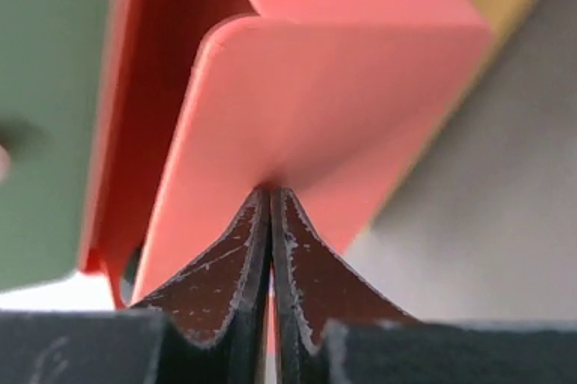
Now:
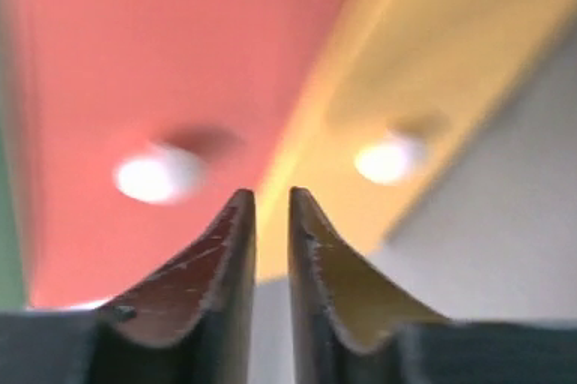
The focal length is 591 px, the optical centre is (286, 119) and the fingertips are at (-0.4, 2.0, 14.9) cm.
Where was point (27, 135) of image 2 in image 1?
[114, 104]
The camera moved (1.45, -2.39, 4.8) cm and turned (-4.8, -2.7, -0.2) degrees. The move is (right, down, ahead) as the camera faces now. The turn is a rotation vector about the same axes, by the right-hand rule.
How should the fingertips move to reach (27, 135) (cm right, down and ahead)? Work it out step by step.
Same point in image 1: (114, 104)
Lens distortion: small
With the camera's turn undone = (114, 104) rotated by (4.8, 2.7, 0.2) degrees = (143, 54)
Parallax in x = 143 − 27 = 116 px
Pixels from centre = 143 − 286 = -143 px
Depth = (focal length × move right − pixels from centre × move ahead) ÷ parallax = (591 × 1.45 − (-143) × 4.8) ÷ 116 = (856.95 − (-686.4)) ÷ 116 = 1543.35 ÷ 116 = 13.3 cm
Right of the camera = (x − centre x) × depth ÷ focal length = (27 − 286) × 13.3 ÷ 591 = -5.8 cm
Down from the camera = (y − centre y) × depth ÷ focal length = (135 − 119) × 13.3 ÷ 591 = 0.4 cm
From the fingertips = (right, down, depth) − fingertips = (-5.8, 0.4, 13.3) − (-0.4, 2.0, 14.9) = (-5.4, -1.6, -1.6) cm
Between the fingers? no
